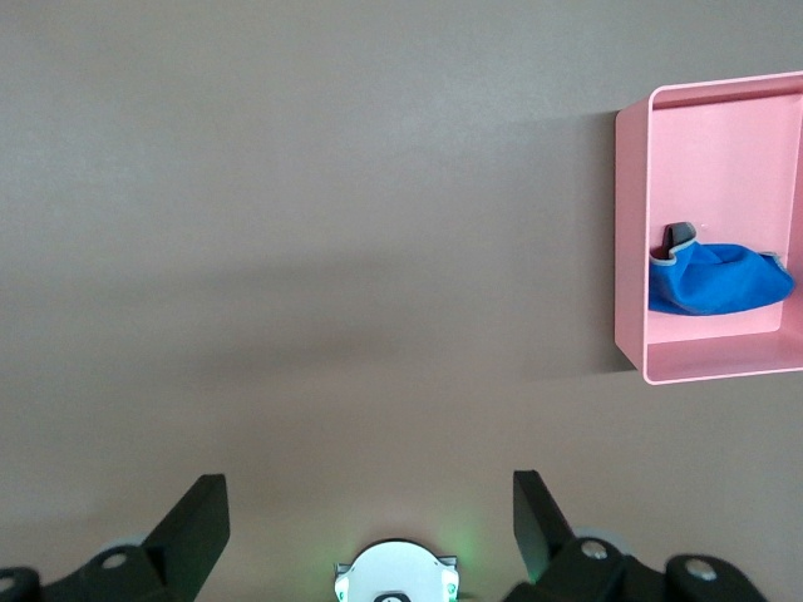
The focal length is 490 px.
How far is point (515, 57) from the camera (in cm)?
56.0
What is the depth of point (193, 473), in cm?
70.2
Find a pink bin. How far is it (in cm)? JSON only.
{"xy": [635, 238], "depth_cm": 54.8}
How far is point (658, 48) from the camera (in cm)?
55.7
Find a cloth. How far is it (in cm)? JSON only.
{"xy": [718, 279], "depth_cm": 57.1}
